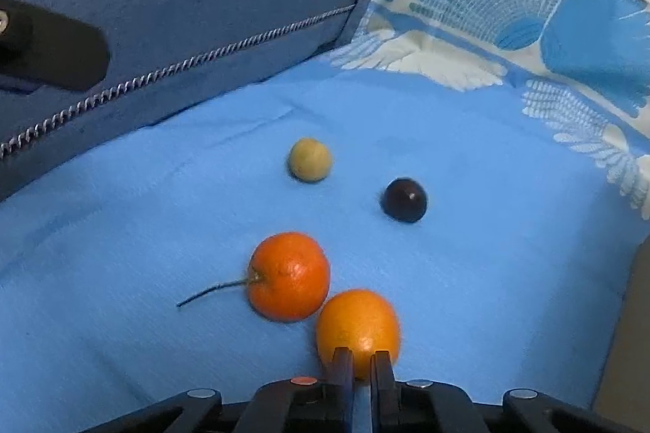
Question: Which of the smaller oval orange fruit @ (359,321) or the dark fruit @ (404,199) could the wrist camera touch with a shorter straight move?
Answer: The smaller oval orange fruit

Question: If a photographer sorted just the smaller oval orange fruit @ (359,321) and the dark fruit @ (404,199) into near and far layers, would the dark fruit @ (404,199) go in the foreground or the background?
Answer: The background

